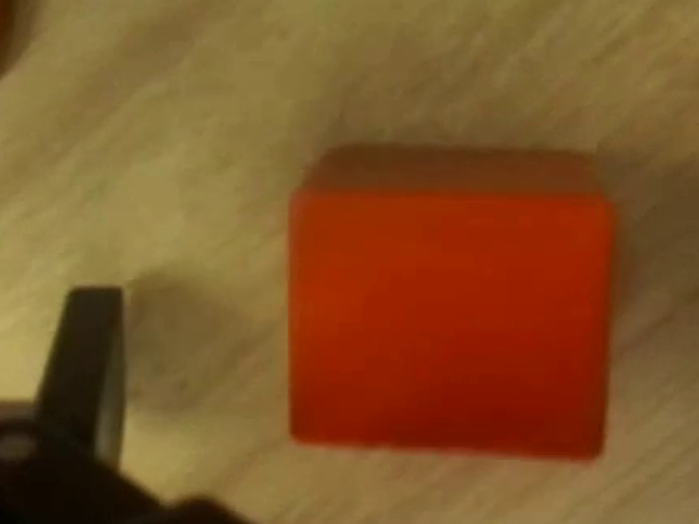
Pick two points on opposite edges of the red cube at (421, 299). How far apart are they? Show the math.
Actual size ≈ 3.3 cm
Opposite edges: (288, 294), (611, 307)
Size in the image = sqrt((611 - 288)^2 + (307 - 294)^2) = 323 px
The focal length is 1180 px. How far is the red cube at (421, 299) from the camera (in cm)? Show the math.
Distance from the camera = focal length * actual size / size in the image = 1180 * 3.3 / 323 = 12.1 cm
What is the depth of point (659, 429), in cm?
15.2
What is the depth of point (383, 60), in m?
0.151
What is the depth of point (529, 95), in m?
0.148
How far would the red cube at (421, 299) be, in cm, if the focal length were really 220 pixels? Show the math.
Distance from the camera = focal length * actual size / size in the image = 220 * 3.3 / 323 = 2.2 cm
